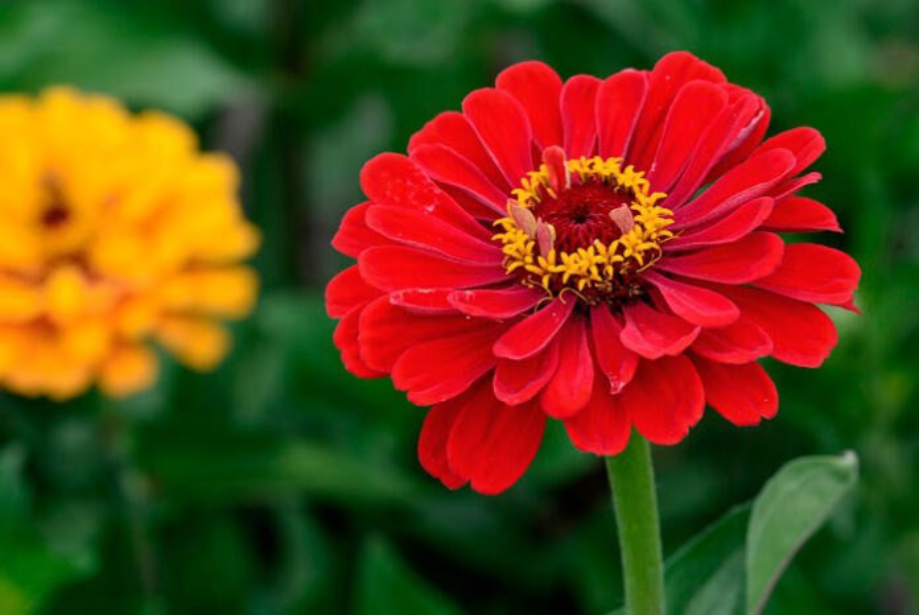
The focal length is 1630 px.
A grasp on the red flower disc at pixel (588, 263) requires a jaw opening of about 7.3 cm.
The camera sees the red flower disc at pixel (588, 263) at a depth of 24.0 cm.
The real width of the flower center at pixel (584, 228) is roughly 2.7 cm.
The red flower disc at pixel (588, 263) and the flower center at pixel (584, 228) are 0.8 cm apart.
